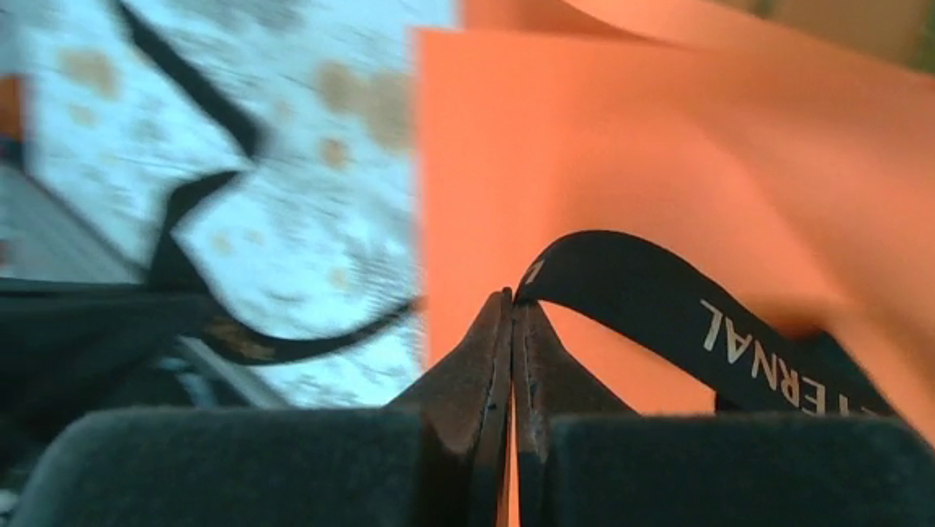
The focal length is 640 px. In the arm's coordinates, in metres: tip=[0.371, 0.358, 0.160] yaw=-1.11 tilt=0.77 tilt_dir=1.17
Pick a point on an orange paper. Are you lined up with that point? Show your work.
Orange paper: at (851, 192)
Spot straight below the gripper: (562, 276)
Gap right in the picture ≈ 0.060 m
Gap up in the picture ≈ 0.018 m
Picture right, in the arm's axes = (cos(yaw), sin(yaw)) = (cos(-1.11), sin(-1.11)) = (0.445, -0.896)
Picture up, in the arm's axes = (-sin(yaw), cos(yaw)) = (0.896, 0.445)
Move = gap right × picture right + gap up × picture up = 0.060 × (0.445, -0.896) + 0.018 × (0.896, 0.445) = (0.043, -0.046) m
Goal = tip + move = (0.371, 0.358) + (0.043, -0.046) = (0.414, 0.312) m
Distance to move = √(0.043² + (-0.046)²) = 0.063 m
Lined up (within 0.02 m)? 0.063 ≥ 0.02, so no
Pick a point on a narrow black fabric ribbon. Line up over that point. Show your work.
Narrow black fabric ribbon: at (276, 349)
Spot straight below the gripper: (562, 276)
Gap right in the picture ≈ -0.294 m
Gap up in the picture ≈ -0.163 m
Picture right, in the arm's axes = (cos(yaw), sin(yaw)) = (cos(-1.11), sin(-1.11)) = (0.445, -0.896)
Picture up, in the arm's axes = (-sin(yaw), cos(yaw)) = (0.896, 0.445)
Move = gap right × picture right + gap up × picture up = -0.294 × (0.445, -0.896) + (-0.163) × (0.896, 0.445) = (-0.277, 0.191) m
Goal = tip + move = (0.371, 0.358) + (-0.277, 0.191) = (0.094, 0.549) m
Distance to move = √((-0.277)² + 0.191²) = 0.336 m
Lined up before moving (within 0.02 m)? 0.336 ≥ 0.02, so no
